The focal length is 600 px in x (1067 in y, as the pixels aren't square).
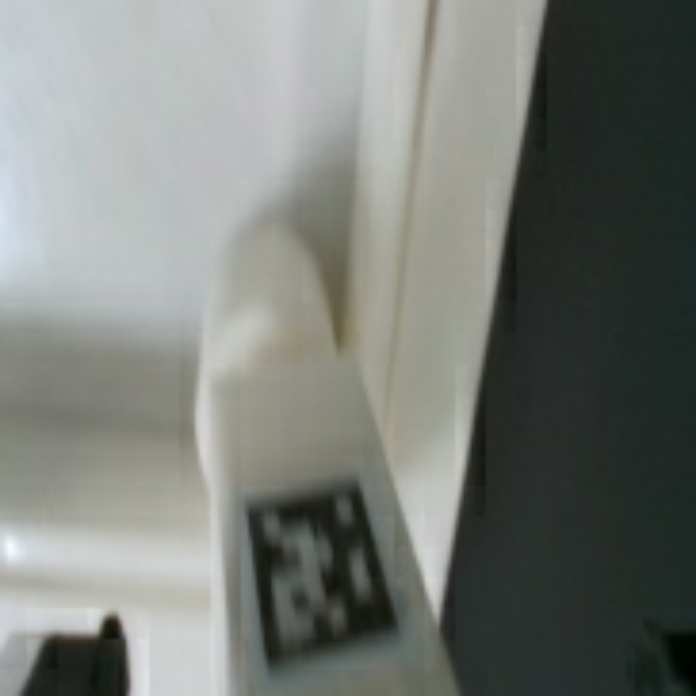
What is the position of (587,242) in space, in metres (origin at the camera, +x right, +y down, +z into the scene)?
(0.063, -0.016, 0.162)

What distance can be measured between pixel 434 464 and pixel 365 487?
0.141 feet

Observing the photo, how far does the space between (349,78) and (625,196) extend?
7.6 centimetres

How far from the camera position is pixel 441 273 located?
0.127m

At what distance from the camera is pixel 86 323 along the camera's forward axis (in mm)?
145

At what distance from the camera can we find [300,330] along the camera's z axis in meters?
0.126

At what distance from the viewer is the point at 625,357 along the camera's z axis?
17.3cm

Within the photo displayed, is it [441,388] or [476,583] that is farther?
[476,583]

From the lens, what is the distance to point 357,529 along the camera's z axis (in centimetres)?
9.5

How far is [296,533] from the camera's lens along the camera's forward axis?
0.307 feet

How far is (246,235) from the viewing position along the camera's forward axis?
143mm

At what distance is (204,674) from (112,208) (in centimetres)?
6.6

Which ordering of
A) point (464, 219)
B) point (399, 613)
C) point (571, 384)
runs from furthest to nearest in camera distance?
point (571, 384) → point (464, 219) → point (399, 613)

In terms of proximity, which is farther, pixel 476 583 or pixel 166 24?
pixel 476 583

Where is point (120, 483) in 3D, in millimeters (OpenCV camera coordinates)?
(-53, 18, 140)

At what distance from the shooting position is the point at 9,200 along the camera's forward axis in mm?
135

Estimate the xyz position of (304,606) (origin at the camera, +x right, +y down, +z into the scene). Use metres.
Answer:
(-0.006, 0.021, 0.086)

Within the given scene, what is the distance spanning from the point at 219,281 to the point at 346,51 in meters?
0.041

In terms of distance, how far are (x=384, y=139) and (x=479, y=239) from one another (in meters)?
0.023

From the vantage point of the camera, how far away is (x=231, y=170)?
14.0cm

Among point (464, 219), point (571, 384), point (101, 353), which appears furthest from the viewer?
point (571, 384)

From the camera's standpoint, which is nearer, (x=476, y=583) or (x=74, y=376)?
(x=74, y=376)

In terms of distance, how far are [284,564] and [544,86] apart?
0.098 metres
